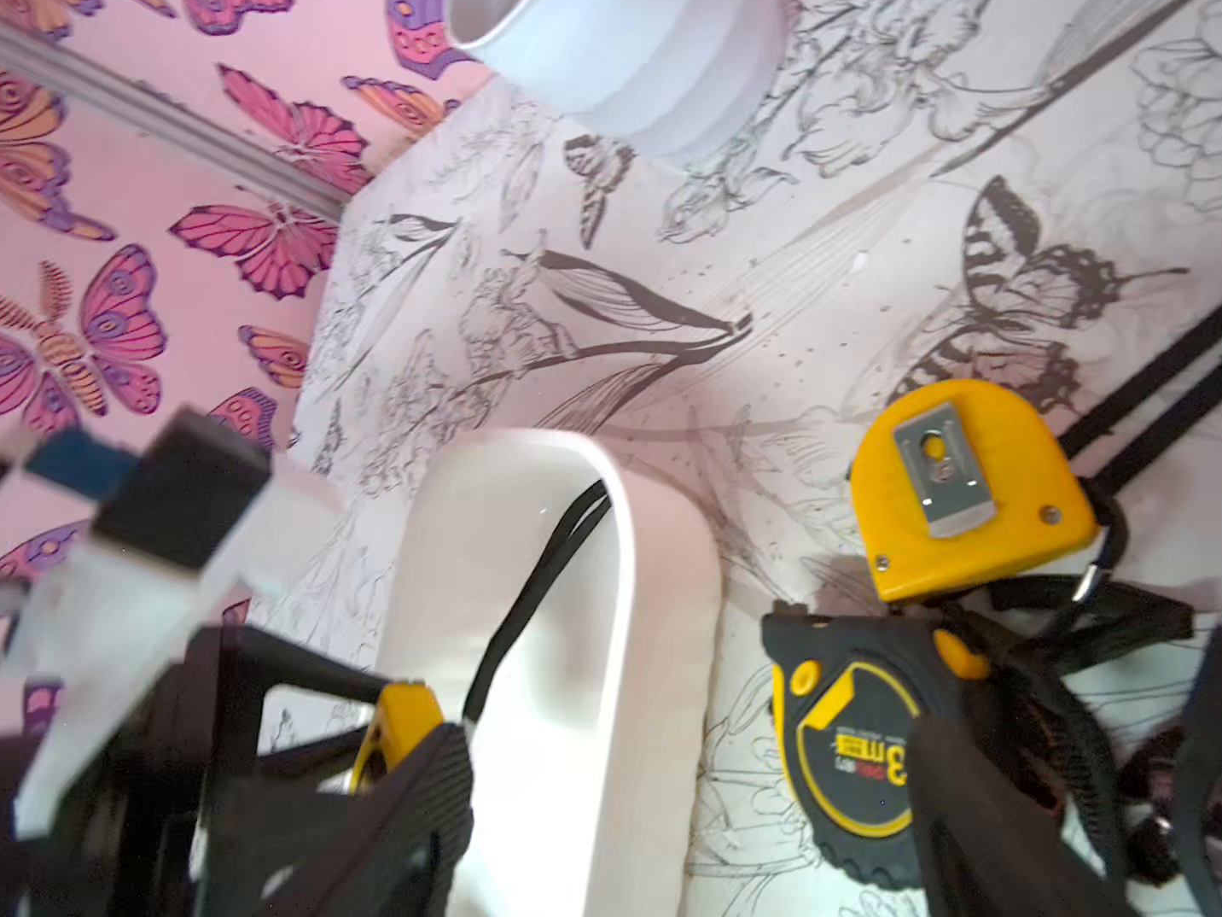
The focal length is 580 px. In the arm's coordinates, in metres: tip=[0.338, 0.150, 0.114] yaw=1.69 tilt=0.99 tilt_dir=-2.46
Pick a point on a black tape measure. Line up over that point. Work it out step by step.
Black tape measure: pixel (864, 671)
Where the gripper would land: (877, 713)
Offset right in the image ≈ -0.003 m
Offset up in the image ≈ 0.010 m
Image right, in the arm's axes = (cos(yaw), sin(yaw)) = (cos(1.69), sin(1.69)) = (-0.119, 0.993)
Image up, in the arm's axes = (-sin(yaw), cos(yaw)) = (-0.993, -0.119)
Move = offset right × image right + offset up × image up = -0.003 × (-0.119, 0.993) + 0.010 × (-0.993, -0.119) = (-0.010, -0.004) m
New position = tip + move = (0.338, 0.150) + (-0.010, -0.004) = (0.328, 0.146) m
Length of the move = √((-0.010)² + (-0.004)²) = 0.011 m
Lined up before the move (within 0.02 m)? 0.011 < 0.02, so yes
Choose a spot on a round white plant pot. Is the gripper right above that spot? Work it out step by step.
Round white plant pot: pixel (643, 31)
Where the gripper would land: (877, 713)
Offset right in the image ≈ -0.052 m
Offset up in the image ≈ 0.223 m
Image right, in the arm's axes = (cos(yaw), sin(yaw)) = (cos(1.69), sin(1.69)) = (-0.119, 0.993)
Image up, in the arm's axes = (-sin(yaw), cos(yaw)) = (-0.993, -0.119)
Move = offset right × image right + offset up × image up = -0.052 × (-0.119, 0.993) + 0.223 × (-0.993, -0.119) = (-0.215, -0.078) m
New position = tip + move = (0.338, 0.150) + (-0.215, -0.078) = (0.123, 0.072) m
Length of the move = √((-0.215)² + (-0.078)²) = 0.229 m
Lined up (within 0.02 m)? 0.229 ≥ 0.02, so no
